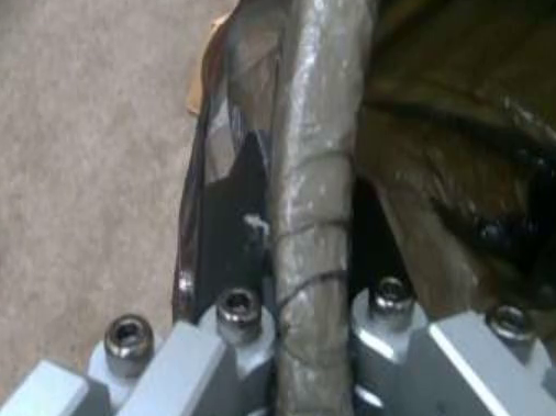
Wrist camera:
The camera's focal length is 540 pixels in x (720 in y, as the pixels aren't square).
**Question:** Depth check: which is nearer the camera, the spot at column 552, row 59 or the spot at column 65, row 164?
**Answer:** For the spot at column 552, row 59 versus the spot at column 65, row 164, closer to the camera is the spot at column 552, row 59.

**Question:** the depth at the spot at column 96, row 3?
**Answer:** From where the picture was taken, the spot at column 96, row 3 is about 0.681 m away.

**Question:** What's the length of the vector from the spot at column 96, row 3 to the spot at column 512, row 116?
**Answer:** The segment joining the spot at column 96, row 3 and the spot at column 512, row 116 has a length of 0.589 m.

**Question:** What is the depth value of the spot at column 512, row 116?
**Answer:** The spot at column 512, row 116 is at a depth of 0.235 m.

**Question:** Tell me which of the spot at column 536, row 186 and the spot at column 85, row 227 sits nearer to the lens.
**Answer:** The spot at column 536, row 186 and the spot at column 85, row 227 differ in depth, and the closer of them is the spot at column 536, row 186.

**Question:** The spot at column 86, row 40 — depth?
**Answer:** The distance between the lens and the spot at column 86, row 40 is 0.647 m.

